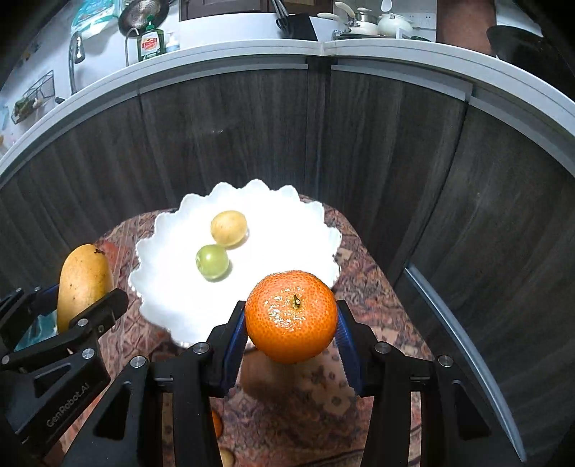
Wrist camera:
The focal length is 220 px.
<question>Camera distance of the surface at [371, 402]? Round it.</question>
<answer>~19 cm</answer>
<question>Straight-line distance, the surface at [449, 331] to the surface at [371, 402]? Round it.</question>
<answer>~24 cm</answer>
<question>Can you tell me whether the surface at [449, 331] or the surface at [473, 223] is closer to the camera?</question>
<answer>The surface at [473, 223]</answer>
<question>What's farther from the viewpoint: the surface at [240, 121] or the surface at [458, 246]?</question>
<answer>The surface at [240, 121]</answer>
